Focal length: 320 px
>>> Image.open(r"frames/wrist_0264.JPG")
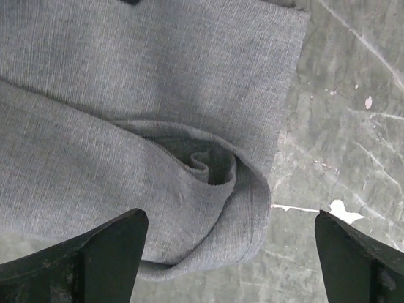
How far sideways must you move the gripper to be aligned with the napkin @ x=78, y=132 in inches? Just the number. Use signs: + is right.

-3.2

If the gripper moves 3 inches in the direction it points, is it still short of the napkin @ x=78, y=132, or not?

no

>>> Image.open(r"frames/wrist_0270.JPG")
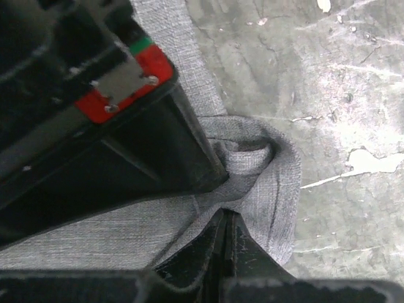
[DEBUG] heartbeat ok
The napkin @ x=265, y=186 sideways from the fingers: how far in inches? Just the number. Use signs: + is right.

+0.7

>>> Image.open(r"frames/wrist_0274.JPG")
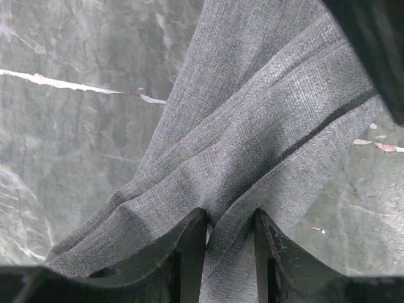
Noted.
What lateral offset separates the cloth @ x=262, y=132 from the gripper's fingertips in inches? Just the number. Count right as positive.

+0.6

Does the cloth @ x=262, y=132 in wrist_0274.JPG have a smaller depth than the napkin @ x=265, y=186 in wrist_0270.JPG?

yes

